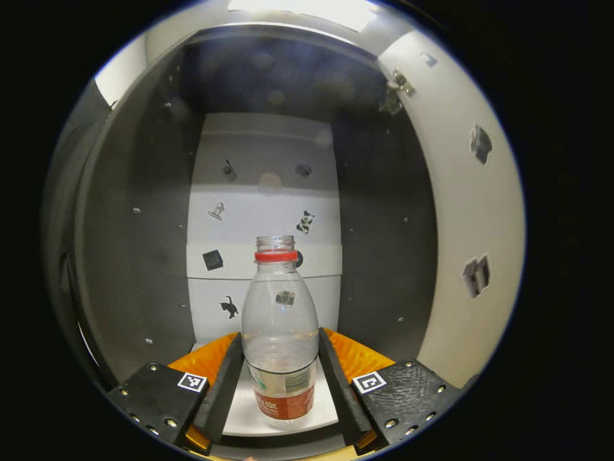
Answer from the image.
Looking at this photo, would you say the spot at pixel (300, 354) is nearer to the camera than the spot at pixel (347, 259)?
Yes
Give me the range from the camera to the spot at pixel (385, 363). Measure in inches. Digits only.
4
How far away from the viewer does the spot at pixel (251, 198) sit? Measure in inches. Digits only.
17
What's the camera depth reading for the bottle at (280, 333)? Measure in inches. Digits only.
4
